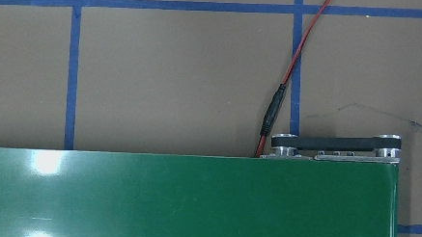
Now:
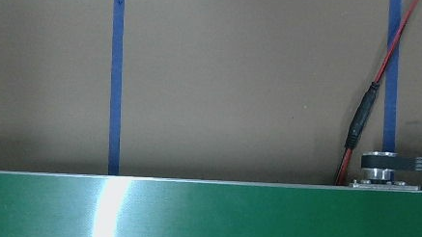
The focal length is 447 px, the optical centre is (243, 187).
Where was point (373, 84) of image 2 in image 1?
[281, 85]
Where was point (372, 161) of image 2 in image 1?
[279, 141]
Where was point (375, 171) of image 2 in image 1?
[281, 148]
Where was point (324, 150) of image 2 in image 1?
[244, 137]
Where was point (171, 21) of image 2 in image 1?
[120, 32]
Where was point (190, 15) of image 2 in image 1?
[136, 28]
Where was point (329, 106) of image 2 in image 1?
[247, 102]
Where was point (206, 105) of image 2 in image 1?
[147, 99]
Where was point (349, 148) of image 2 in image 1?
[263, 135]
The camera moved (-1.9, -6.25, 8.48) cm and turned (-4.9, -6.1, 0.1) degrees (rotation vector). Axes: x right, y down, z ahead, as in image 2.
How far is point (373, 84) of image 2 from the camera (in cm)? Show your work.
Same point in image 1: (281, 85)
Lens distortion: small
Without the rotation = (281, 85) rotated by (4.9, 6.1, -0.1) degrees = (331, 42)
Parallax in x = 331 - 373 = -42 px
Pixels from centre = 331 - 243 = 88 px
Depth = (focal length * move right - pixels from centre * move ahead) / parallax = (447 * (-1.9) - 88 * 8.48) / (-42) = (-849.3 - 746.24) / (-42) = -1595.54 / (-42) = 38.0 cm
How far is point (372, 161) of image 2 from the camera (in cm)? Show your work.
Same point in image 1: (279, 141)
Lens distortion: small
Without the rotation = (279, 141) rotated by (4.9, 6.1, -0.1) degrees = (328, 101)
Parallax in y = 101 - 161 = -60 px
Pixels from centre = 101 - 187 = -86 px
Depth = (focal length * move down - pixels from centre * move ahead) / parallax = (447 * (-6.25) - (-86) * 8.48) / (-60) = (-2793.75 - (-729.28)) / (-60) = -2064.47 / (-60) = 34.4 cm
